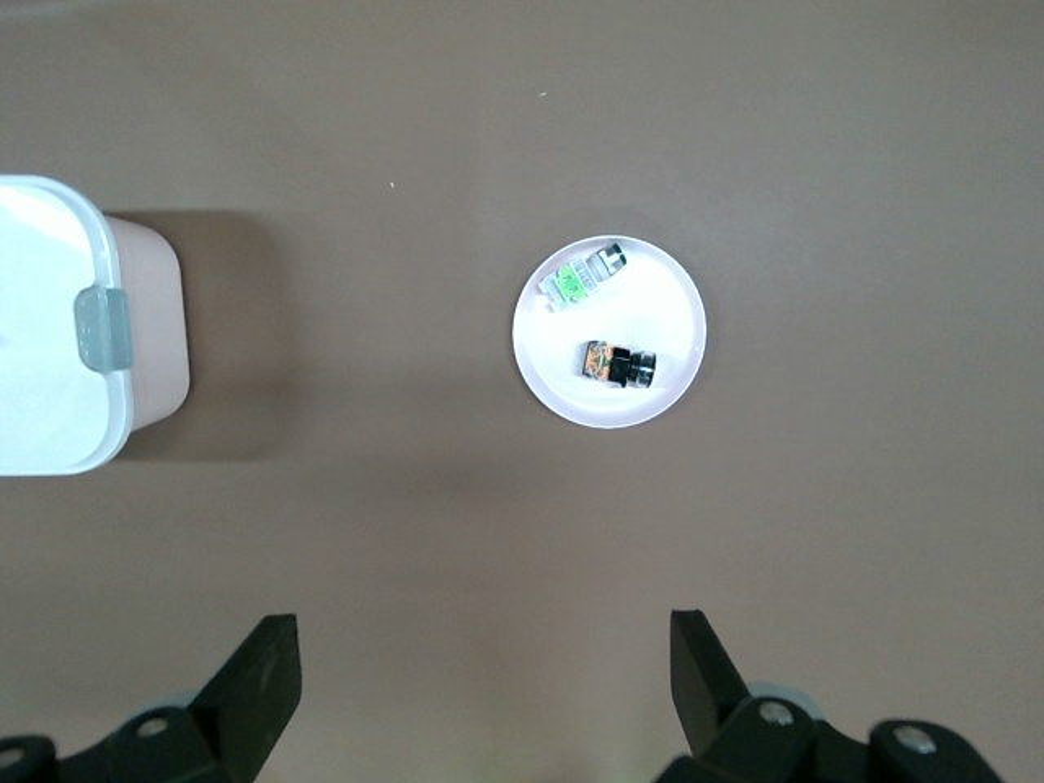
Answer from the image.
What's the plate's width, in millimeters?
Around 185 mm across.
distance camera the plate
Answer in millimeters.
The depth is 614 mm.
